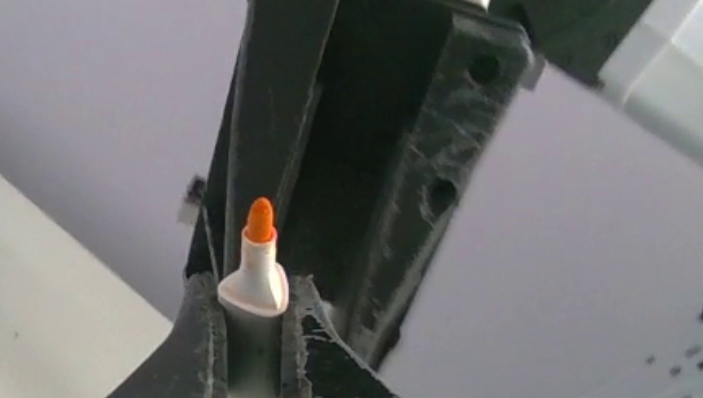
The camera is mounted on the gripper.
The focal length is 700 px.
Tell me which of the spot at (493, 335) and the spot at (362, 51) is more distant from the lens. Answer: Between the spot at (493, 335) and the spot at (362, 51), the more distant from the lens is the spot at (493, 335).
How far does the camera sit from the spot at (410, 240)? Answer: The scene depth at the spot at (410, 240) is 6.9 inches.
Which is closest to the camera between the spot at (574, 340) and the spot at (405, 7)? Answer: Between the spot at (574, 340) and the spot at (405, 7), the one closer to the camera is the spot at (405, 7).
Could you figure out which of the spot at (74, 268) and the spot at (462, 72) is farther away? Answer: Comparing how far the spot at (74, 268) and the spot at (462, 72) are from the camera, the farther is the spot at (74, 268).
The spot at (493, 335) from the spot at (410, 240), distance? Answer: Straight-line distance, the spot at (493, 335) to the spot at (410, 240): 22.4 inches.
